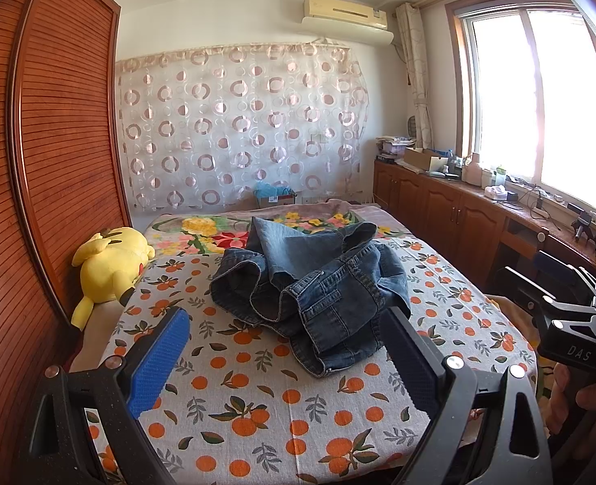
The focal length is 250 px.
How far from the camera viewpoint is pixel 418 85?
66.12 inches

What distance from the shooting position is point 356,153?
213.5 cm

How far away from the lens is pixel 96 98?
66.5 centimetres

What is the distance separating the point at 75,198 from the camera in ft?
2.02

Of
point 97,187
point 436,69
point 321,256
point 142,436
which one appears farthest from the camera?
point 436,69

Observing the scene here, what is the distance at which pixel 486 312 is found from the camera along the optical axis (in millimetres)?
341

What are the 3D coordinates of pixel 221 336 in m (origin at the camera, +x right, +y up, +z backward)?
(-0.105, -0.131, -0.320)

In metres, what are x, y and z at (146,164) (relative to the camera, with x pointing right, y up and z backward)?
(-1.247, 0.653, -1.734)

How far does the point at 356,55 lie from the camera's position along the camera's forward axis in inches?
69.53

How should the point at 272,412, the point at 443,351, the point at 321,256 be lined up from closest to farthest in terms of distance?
the point at 272,412 < the point at 443,351 < the point at 321,256

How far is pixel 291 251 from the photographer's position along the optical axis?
407mm

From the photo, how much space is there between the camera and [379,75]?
1.88m

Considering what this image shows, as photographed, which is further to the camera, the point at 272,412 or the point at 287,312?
the point at 287,312

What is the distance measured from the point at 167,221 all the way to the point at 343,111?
1.67m

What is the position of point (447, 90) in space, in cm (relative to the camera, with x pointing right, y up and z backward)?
(126.8, 126.0, -153.6)

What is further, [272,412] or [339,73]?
[339,73]

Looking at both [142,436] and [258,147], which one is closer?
[142,436]

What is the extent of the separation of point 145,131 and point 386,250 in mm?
2061

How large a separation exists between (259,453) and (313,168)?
2117mm

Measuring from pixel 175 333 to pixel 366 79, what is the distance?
2441 millimetres

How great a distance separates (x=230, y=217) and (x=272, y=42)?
1526mm

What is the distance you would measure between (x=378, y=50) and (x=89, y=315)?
2.77 meters

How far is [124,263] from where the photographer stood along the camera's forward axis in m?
0.62
